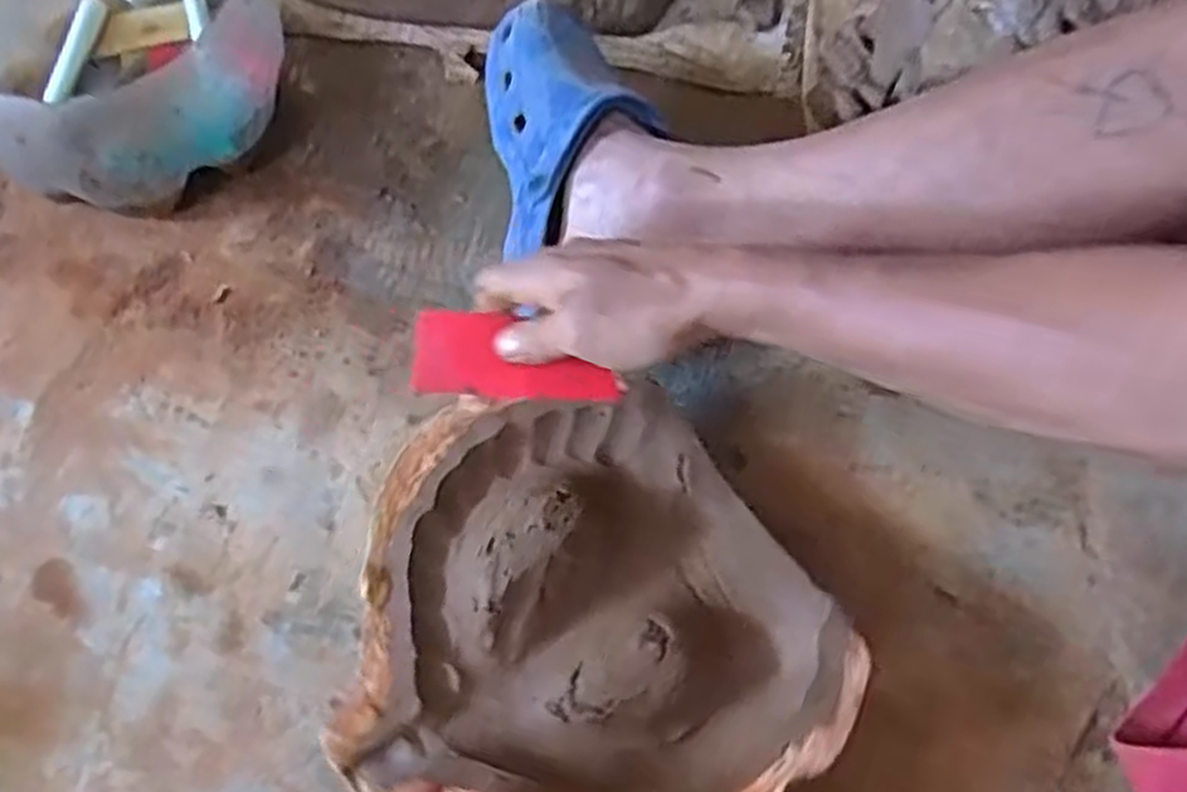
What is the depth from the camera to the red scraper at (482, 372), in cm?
47.8
